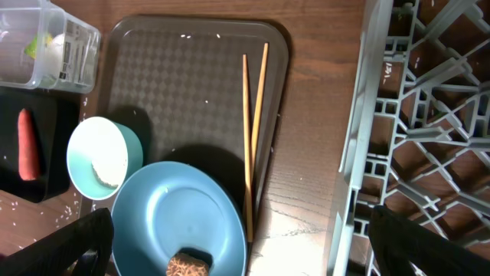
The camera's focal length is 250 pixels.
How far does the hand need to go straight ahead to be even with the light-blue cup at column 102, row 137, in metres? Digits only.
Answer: 0.278
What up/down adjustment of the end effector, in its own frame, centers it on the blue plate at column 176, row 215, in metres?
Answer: down by 0.184
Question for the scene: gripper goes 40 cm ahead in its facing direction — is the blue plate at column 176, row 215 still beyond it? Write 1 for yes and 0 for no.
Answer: 0
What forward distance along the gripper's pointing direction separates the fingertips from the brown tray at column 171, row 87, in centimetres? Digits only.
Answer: 29.6
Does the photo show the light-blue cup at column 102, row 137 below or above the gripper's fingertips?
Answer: above
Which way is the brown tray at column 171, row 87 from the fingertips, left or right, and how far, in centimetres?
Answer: left by 10.9
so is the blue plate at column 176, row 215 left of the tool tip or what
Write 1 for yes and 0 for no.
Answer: 1
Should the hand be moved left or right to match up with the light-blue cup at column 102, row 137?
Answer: left
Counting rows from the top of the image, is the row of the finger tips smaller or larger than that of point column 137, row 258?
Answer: smaller
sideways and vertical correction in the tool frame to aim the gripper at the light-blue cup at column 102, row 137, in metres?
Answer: left by 0.221, down by 0.090
